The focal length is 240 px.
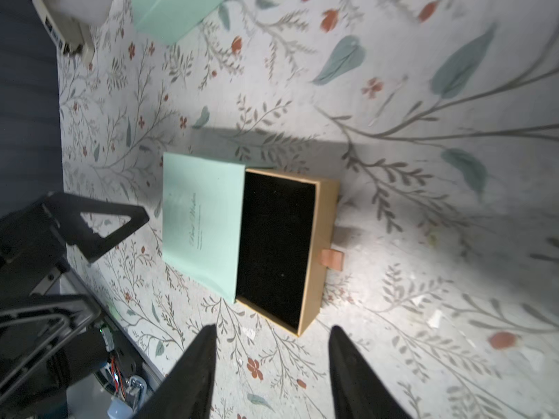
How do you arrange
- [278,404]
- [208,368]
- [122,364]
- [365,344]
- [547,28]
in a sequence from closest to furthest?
[208,368] → [547,28] → [365,344] → [278,404] → [122,364]

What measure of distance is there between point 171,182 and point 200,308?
0.436ft

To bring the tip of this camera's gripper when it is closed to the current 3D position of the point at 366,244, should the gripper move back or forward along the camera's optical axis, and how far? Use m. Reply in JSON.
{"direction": "forward", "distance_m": 0.049}

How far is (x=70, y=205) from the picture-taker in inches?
7.54

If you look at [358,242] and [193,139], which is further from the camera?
[193,139]

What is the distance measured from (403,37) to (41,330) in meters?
0.233

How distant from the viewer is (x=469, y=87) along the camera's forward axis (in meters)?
0.111

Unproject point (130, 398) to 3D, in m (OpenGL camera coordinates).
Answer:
(-0.212, -0.250, -0.331)

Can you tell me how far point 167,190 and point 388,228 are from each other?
16.6 cm

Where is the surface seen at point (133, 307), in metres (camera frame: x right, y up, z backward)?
(-0.212, -0.132, -0.337)

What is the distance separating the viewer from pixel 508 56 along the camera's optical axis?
10.3cm

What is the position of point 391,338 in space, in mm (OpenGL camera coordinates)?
(67, -72, -144)

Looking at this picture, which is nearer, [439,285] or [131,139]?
[439,285]

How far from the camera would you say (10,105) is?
0.436 metres

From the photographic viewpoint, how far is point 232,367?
0.228 m

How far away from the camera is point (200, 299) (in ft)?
0.808

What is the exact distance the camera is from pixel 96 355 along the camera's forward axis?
0.355 meters

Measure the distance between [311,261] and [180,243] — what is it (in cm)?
11.4

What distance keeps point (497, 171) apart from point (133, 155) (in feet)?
1.122

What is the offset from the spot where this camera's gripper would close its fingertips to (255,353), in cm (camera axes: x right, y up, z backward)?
(-1.9, -6.9, -11.2)

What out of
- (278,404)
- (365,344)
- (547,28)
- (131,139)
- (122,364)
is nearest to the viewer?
(547,28)

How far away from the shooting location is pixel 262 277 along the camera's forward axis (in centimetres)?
15.2

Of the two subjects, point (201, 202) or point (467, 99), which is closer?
point (467, 99)

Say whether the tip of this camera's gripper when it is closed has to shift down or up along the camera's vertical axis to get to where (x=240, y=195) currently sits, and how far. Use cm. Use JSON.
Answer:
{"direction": "up", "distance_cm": 5.8}

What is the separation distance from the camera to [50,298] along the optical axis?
117mm

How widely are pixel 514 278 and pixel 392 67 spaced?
0.112m

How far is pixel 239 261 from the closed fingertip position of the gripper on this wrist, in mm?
70
